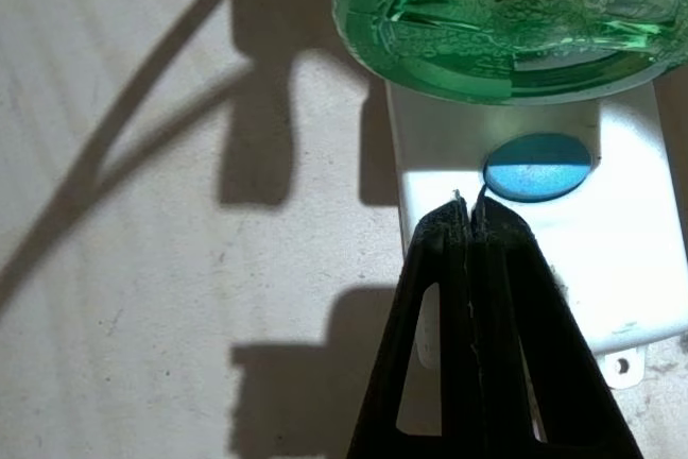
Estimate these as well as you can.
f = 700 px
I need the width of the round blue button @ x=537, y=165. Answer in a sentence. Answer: The physical width of the round blue button @ x=537, y=165 comes out to 13 mm.
